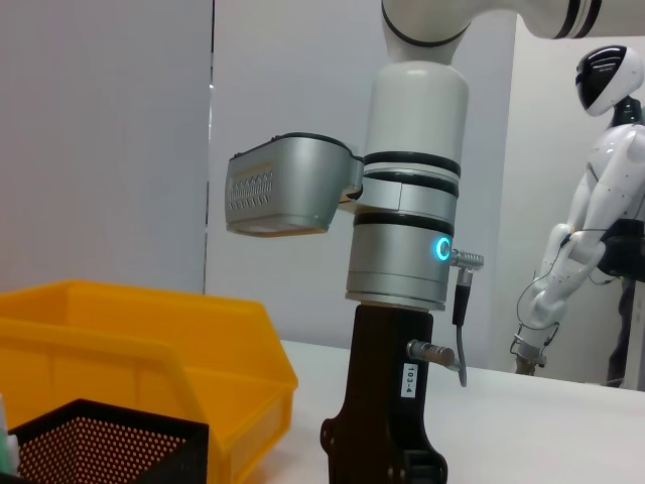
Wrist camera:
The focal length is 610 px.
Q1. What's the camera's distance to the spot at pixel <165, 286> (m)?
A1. 0.788

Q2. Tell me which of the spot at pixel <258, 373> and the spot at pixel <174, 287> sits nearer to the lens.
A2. spot at pixel <258, 373>

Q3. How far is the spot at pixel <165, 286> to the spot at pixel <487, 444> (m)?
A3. 0.440

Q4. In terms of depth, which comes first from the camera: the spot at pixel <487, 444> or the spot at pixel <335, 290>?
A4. spot at pixel <487, 444>

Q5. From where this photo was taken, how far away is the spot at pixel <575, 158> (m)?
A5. 2.334

